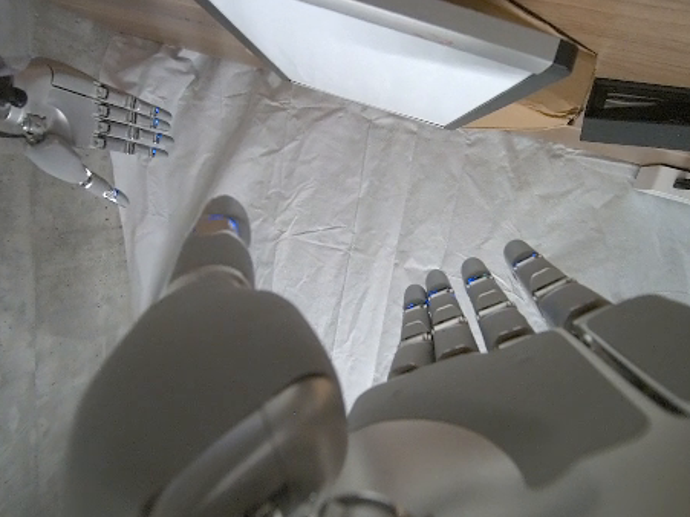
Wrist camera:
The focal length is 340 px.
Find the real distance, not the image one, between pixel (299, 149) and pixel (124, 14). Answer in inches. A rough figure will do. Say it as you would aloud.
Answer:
sixteen inches
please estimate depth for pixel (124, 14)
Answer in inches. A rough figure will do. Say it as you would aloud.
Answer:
twenty-nine inches
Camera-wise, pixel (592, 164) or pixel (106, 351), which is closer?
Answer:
pixel (592, 164)
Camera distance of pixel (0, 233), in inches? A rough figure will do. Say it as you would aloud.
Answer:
thirty-four inches
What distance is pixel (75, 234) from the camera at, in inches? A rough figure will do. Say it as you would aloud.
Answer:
forty-one inches
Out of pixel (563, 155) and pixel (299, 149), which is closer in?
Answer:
pixel (563, 155)
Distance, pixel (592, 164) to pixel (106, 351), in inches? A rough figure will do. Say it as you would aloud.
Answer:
sixty-one inches
